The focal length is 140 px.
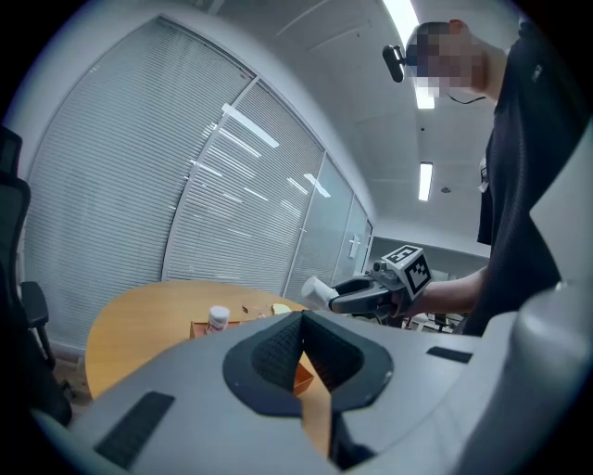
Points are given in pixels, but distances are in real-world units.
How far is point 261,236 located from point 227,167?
1.922 ft

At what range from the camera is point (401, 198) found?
121.05 inches

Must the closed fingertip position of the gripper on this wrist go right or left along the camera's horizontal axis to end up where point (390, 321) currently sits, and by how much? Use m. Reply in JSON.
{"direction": "right", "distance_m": 0.172}

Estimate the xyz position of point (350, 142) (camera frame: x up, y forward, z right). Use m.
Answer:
(1.649, 2.048, 0.902)

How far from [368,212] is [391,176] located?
983 mm

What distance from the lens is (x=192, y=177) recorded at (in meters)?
0.69

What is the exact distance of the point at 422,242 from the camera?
3.00 meters

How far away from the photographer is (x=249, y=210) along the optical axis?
1.03 metres

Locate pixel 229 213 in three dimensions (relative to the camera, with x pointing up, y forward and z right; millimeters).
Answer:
(172, 917, -482)

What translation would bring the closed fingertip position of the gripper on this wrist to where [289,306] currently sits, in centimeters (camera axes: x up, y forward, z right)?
(-37.6, 71.5, -6.2)

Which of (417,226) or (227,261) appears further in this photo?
(417,226)

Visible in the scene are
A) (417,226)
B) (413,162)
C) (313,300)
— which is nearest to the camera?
(313,300)

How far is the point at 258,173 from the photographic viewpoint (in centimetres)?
102.2

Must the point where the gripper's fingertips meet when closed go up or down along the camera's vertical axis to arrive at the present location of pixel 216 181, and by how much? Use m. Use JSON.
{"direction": "up", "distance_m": 0.428}

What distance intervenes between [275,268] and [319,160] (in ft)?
4.33

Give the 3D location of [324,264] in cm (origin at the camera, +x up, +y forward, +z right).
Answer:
(-38.3, 197.2, 38.3)

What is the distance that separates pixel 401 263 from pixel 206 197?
1.00 m

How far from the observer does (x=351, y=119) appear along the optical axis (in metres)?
1.91

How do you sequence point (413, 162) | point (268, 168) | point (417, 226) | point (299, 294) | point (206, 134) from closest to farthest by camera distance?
point (206, 134), point (268, 168), point (299, 294), point (413, 162), point (417, 226)

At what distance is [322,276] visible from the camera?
1988mm

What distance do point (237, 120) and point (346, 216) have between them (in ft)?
6.47

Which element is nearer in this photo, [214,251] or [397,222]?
[214,251]

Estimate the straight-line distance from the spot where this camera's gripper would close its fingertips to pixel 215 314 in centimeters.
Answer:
31.3

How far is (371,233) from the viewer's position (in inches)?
148.00

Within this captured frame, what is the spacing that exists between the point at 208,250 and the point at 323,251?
4.671ft

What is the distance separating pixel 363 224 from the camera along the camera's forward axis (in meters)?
2.99

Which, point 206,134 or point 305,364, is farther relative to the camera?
point 206,134
